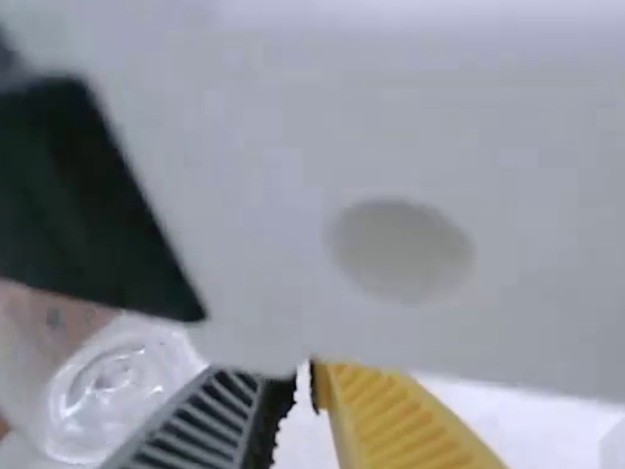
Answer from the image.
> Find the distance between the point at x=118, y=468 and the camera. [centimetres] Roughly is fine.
In camera coordinates, the point at x=118, y=468 has a depth of 9 cm.
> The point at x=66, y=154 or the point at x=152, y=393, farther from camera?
For the point at x=66, y=154 versus the point at x=152, y=393, the deeper object is the point at x=152, y=393.
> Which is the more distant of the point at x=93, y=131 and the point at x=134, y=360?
Looking at the point at x=93, y=131 and the point at x=134, y=360, the one further back is the point at x=134, y=360.
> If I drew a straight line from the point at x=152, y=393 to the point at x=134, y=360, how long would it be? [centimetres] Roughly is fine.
distance from the point at x=152, y=393 to the point at x=134, y=360 is roughly 2 cm
